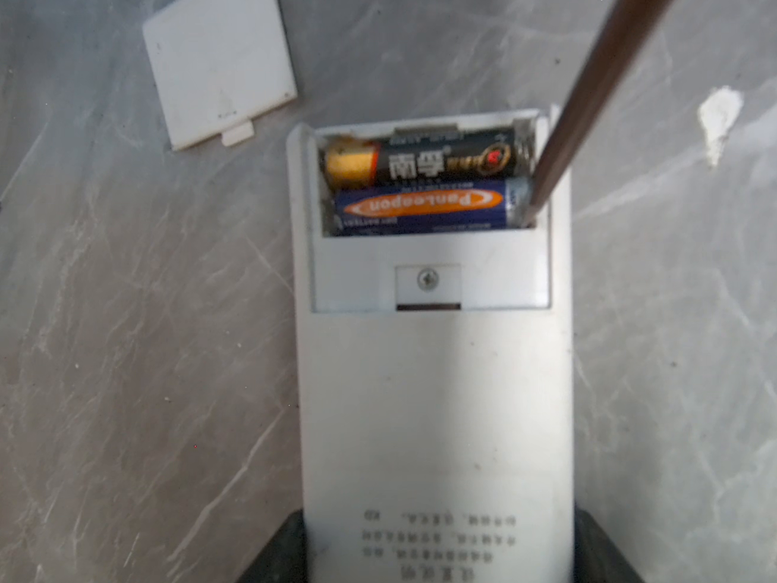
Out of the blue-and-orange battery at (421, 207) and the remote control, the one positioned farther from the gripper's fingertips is the blue-and-orange battery.
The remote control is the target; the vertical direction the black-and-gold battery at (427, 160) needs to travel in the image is down.
